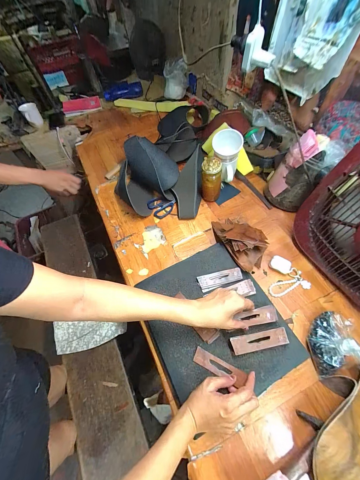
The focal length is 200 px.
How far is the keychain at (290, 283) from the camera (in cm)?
52.1
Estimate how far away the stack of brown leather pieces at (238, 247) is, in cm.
57.1
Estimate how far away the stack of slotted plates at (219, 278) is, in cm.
51.9
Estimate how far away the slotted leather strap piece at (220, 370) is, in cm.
42.1
